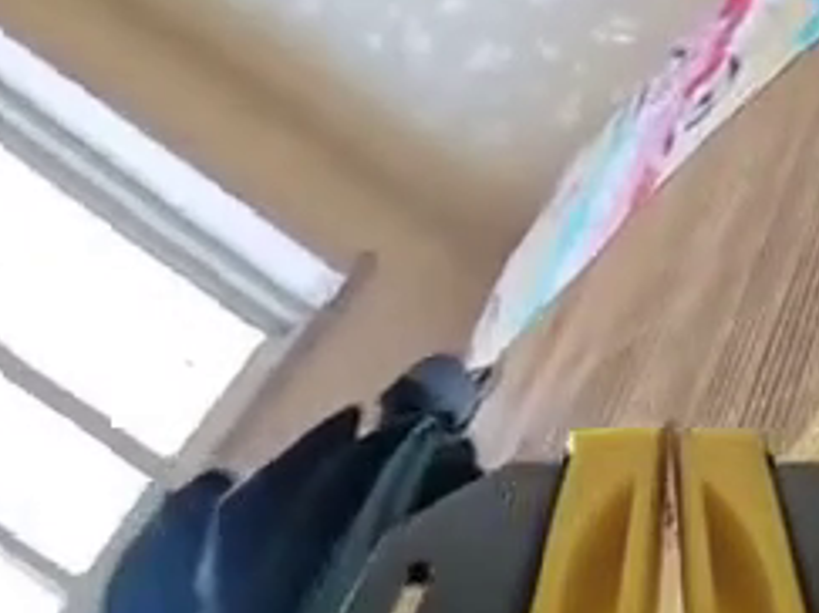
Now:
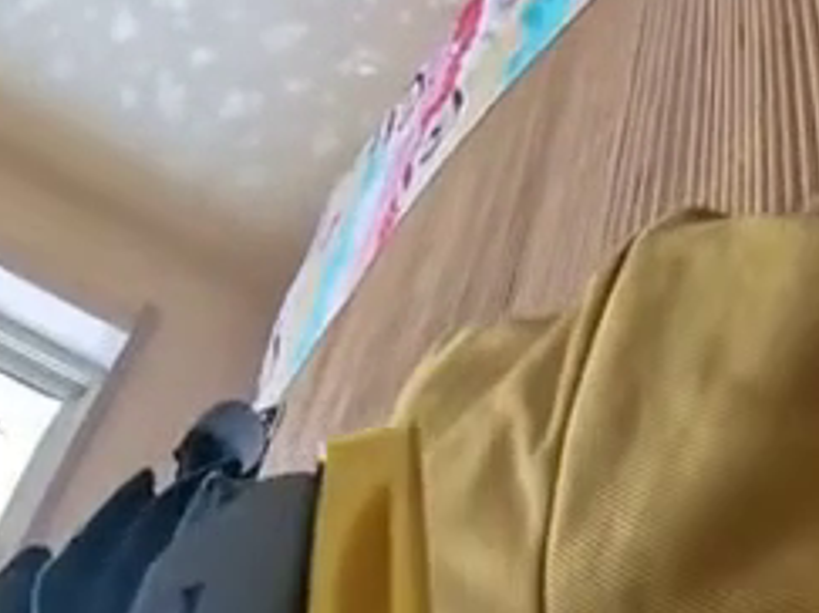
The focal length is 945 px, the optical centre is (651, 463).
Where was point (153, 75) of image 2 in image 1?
[402, 20]
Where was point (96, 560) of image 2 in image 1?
[281, 498]
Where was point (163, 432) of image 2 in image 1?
[369, 377]
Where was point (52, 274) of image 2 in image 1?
[274, 206]
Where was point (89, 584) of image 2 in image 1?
[271, 522]
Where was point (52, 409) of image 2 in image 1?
[255, 339]
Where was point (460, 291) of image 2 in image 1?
[740, 253]
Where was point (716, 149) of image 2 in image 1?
out of view
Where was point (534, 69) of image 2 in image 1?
out of view
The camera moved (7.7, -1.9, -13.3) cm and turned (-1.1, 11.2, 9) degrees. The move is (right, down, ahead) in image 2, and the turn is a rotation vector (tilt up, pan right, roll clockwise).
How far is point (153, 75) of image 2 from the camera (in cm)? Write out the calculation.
Match in image 1: (402, 20)
Lens distortion: too large to triangulate
Depth by eye ≈ 216.8 cm
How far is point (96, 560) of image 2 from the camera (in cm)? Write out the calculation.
Match in image 1: (281, 498)
Lens distortion: too large to triangulate
Depth by eye ≈ 93.7 cm
